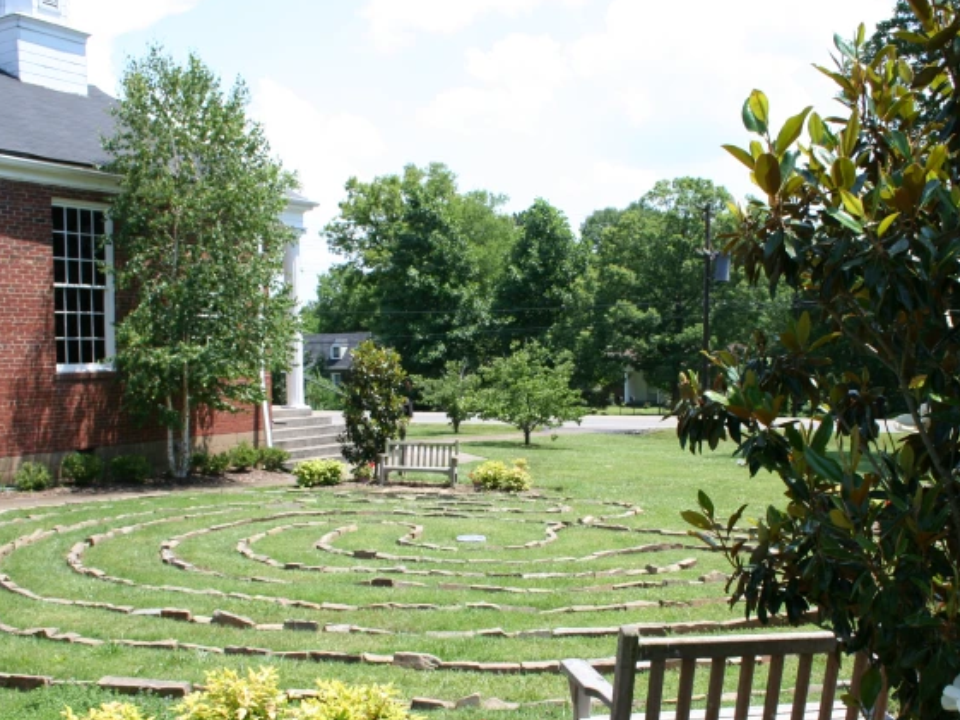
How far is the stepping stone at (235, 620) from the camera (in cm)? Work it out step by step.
Edges: (211, 615), (255, 624)
Real size ≈ 35.2 cm
Apparent size = √((255 - 211)² + (624 - 615)²) = 45 px
Focal length ≈ 1090 px
Depth = focal length · real size / apparent size = 1090 · 35.2 / 45 = 852.6 cm
